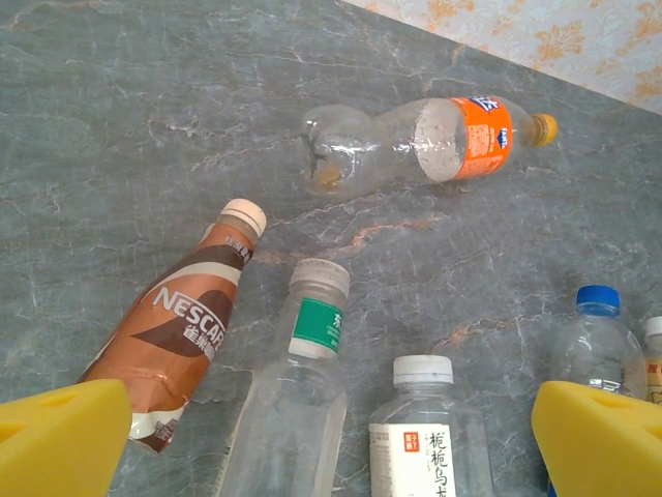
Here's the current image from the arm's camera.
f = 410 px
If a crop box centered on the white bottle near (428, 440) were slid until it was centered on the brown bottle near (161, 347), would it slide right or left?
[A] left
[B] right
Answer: [A] left
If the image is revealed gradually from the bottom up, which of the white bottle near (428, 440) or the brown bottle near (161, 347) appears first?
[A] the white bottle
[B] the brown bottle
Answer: [A] the white bottle
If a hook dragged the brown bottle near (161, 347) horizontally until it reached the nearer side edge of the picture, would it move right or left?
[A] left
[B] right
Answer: [A] left
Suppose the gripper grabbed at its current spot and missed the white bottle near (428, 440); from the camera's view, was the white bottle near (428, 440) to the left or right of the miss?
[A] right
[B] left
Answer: [A] right
